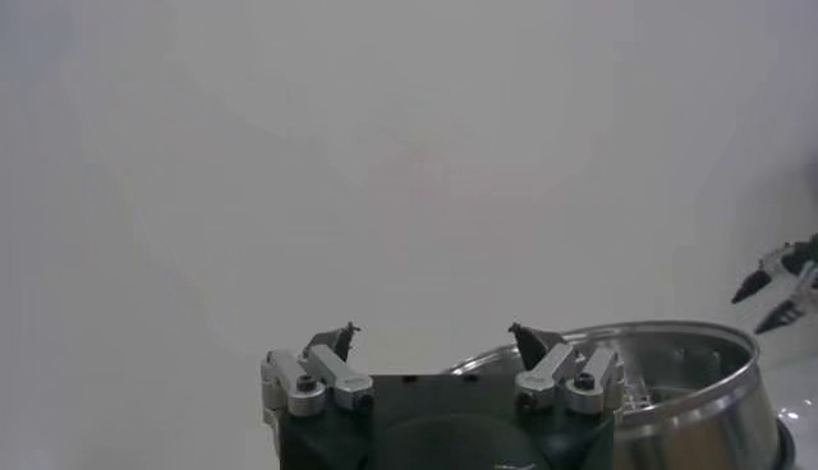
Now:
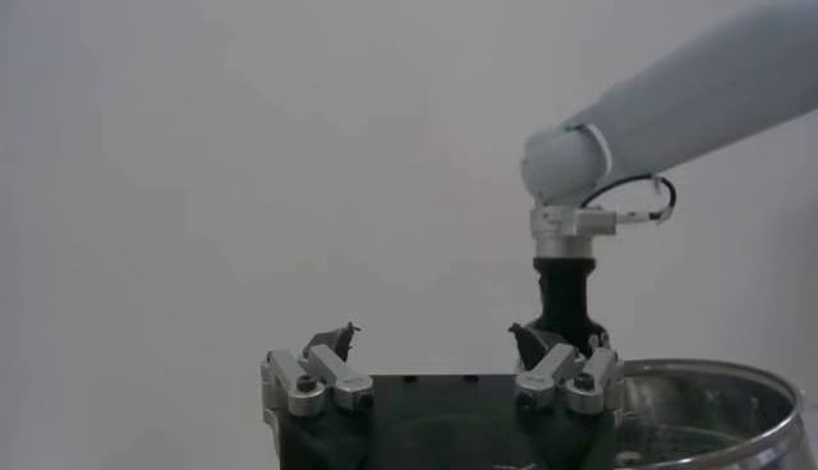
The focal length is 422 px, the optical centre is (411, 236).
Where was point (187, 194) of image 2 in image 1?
[153, 169]
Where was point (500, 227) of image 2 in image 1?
[476, 199]
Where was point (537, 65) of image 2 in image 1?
[512, 34]
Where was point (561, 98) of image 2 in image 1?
[536, 68]
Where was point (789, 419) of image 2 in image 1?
[745, 367]
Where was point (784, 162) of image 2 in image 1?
[750, 132]
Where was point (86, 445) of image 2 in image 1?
[57, 427]
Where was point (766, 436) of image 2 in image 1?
[723, 383]
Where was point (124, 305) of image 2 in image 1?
[91, 285]
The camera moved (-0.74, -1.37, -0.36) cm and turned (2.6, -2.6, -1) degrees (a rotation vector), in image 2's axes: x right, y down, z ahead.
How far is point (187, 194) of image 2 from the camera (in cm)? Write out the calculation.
Match in image 1: (153, 169)
Lens distortion: small
With the camera's turn undone = (153, 169) rotated by (-2.6, 2.6, 1) degrees = (181, 186)
Parallax in y = 186 - 194 = -8 px, too small to triangulate
Depth by eye ≈ 64.9 cm
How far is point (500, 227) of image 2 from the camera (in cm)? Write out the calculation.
Match in image 1: (476, 199)
Lens distortion: small
With the camera's turn undone = (476, 199) rotated by (-2.6, 2.6, 1) degrees = (496, 219)
Parallax in y = 219 - 227 = -8 px, too small to triangulate
Depth by eye ≈ 72.5 cm
